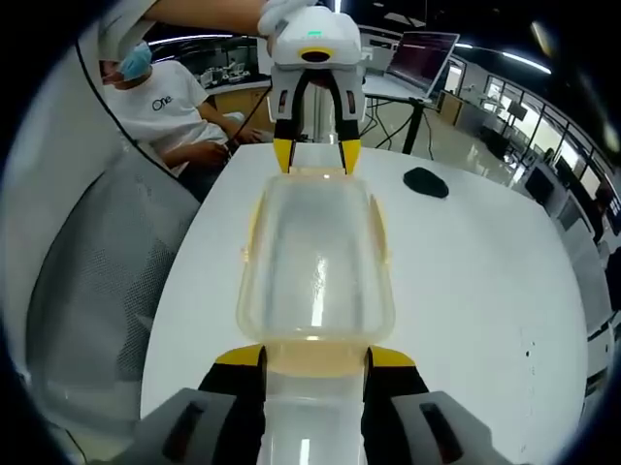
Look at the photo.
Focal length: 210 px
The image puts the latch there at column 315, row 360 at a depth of 11 cm.
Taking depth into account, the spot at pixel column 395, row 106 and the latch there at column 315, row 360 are 345 cm apart.
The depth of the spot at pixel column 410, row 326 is 21 cm.
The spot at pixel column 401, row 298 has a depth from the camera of 24 cm.
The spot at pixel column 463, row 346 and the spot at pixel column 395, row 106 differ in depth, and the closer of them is the spot at pixel column 463, row 346.
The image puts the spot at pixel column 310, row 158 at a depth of 42 cm.
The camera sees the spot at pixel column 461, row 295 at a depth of 23 cm.
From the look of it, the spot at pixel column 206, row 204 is 33 cm from the camera.
